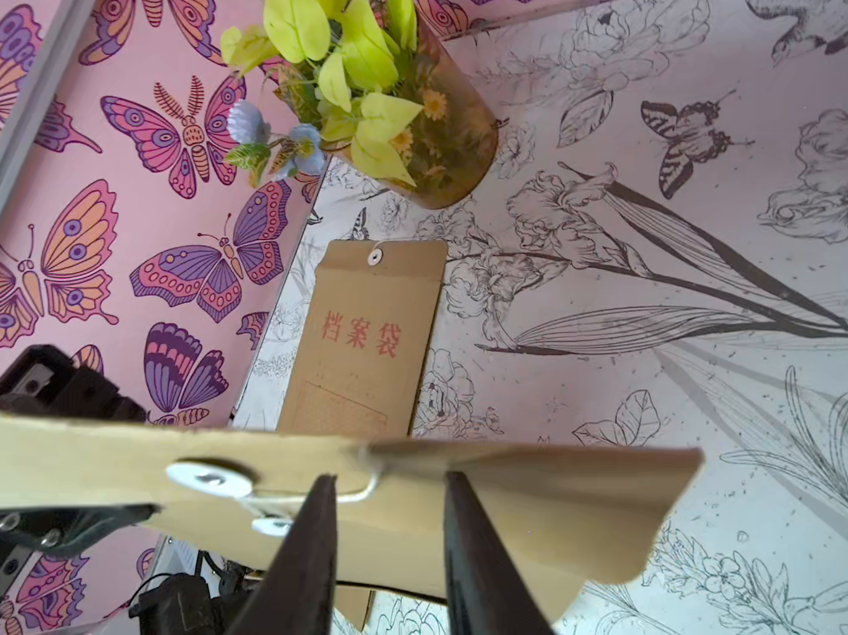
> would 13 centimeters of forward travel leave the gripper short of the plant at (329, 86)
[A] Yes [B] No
[A]
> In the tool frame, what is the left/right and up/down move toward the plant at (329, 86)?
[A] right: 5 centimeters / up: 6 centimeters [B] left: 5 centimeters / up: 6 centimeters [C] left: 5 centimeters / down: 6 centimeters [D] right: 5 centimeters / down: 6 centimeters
[B]
